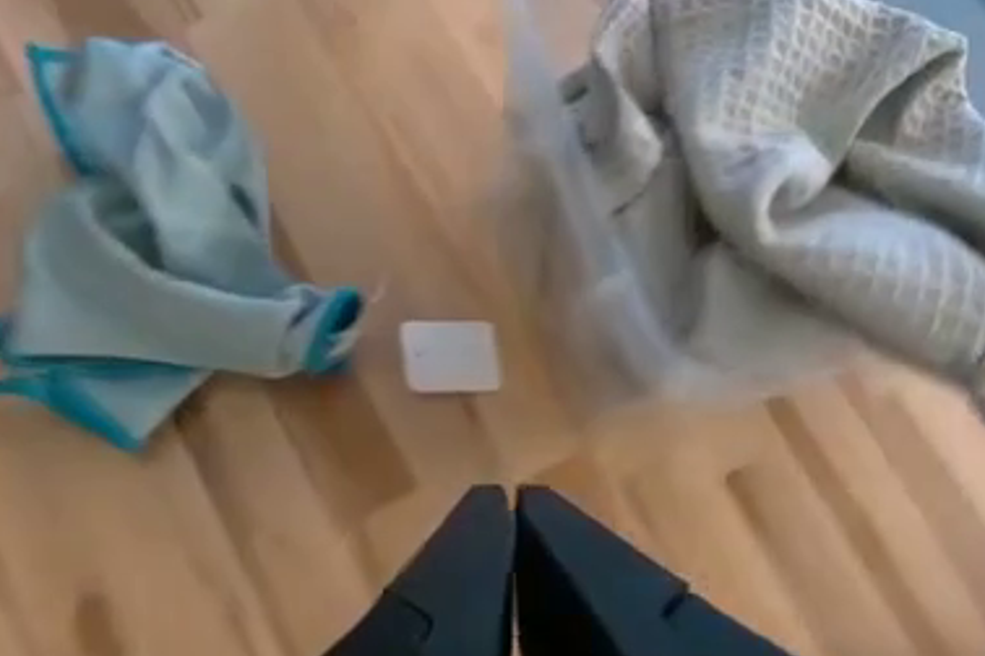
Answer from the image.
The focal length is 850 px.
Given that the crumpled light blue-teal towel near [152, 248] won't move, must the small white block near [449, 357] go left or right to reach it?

Left

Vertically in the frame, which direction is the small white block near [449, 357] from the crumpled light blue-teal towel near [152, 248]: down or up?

Down

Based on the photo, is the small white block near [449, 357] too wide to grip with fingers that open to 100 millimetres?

No

